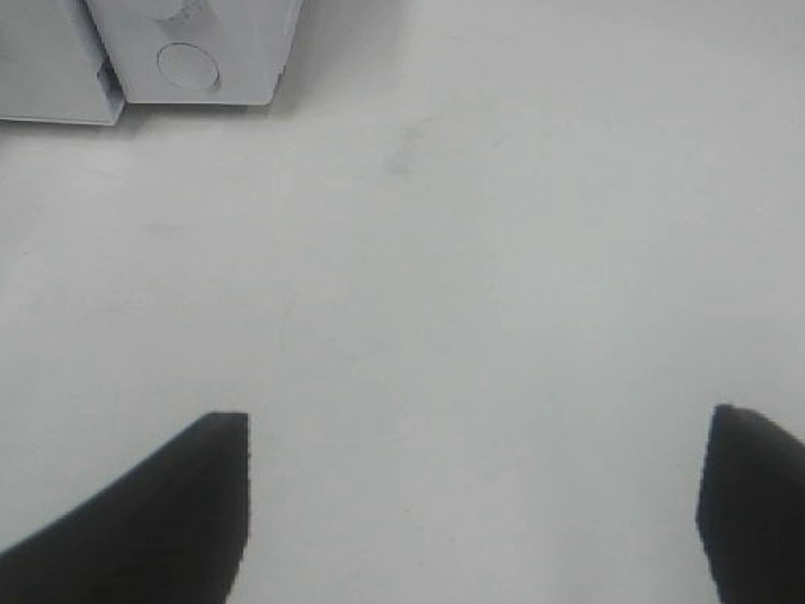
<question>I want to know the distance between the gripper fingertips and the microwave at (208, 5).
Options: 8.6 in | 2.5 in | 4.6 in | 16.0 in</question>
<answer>16.0 in</answer>
